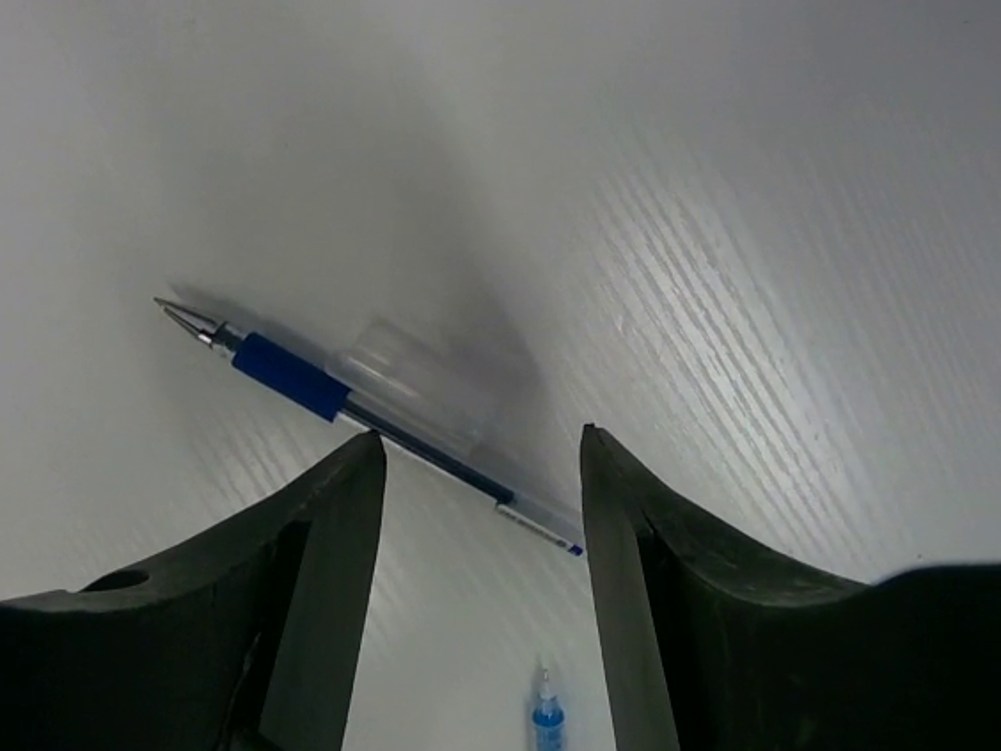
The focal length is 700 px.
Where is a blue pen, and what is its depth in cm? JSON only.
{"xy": [260, 357], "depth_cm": 17.7}
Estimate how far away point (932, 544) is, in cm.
18.5
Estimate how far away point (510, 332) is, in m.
0.181
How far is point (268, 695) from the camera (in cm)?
7.3
